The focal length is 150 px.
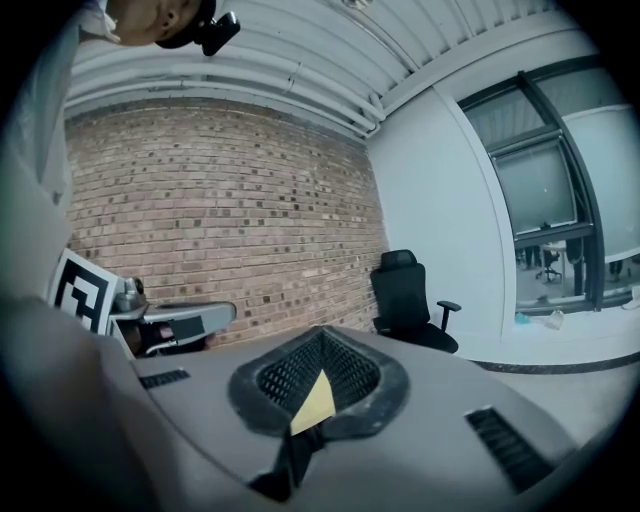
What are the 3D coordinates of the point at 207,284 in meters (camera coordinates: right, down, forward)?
(-0.612, 0.183, 0.682)

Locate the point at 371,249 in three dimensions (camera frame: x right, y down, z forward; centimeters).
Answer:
(48.4, -0.9, 142.5)

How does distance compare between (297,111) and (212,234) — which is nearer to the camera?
(212,234)

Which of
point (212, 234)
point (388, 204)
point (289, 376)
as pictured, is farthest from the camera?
point (388, 204)

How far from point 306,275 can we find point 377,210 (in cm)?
110.6

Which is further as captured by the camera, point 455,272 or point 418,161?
point 418,161

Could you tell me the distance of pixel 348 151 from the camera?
148.7 cm

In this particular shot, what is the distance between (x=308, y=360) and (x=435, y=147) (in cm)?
176.9

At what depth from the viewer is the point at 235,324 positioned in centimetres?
72.6

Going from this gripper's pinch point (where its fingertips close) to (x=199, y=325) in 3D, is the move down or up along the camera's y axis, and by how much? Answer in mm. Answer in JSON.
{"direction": "down", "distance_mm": 25}

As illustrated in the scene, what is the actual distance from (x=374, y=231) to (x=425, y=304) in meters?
0.862

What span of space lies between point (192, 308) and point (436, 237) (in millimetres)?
1572

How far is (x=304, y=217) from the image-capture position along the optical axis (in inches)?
42.13

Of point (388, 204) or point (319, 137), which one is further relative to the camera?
point (388, 204)

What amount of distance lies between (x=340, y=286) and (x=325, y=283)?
0.145 meters

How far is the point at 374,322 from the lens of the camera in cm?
101.5

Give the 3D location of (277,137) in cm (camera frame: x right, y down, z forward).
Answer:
(-36.1, -91.9, 103.0)

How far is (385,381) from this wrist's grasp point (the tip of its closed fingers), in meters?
0.070

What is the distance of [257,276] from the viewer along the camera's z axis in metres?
0.838

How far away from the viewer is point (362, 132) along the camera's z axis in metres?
1.448

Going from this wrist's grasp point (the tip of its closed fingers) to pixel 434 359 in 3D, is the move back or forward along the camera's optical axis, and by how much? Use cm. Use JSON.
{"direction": "back", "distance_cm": 5.5}

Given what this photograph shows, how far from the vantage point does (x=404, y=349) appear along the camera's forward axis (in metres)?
0.066

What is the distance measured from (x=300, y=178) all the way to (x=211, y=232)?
0.741 metres

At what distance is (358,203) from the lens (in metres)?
1.422

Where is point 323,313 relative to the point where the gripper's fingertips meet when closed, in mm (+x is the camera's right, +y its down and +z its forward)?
(19, 405, 934)

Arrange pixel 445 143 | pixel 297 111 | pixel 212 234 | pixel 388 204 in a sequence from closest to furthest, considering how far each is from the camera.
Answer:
pixel 212 234
pixel 445 143
pixel 297 111
pixel 388 204

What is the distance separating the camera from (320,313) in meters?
1.027
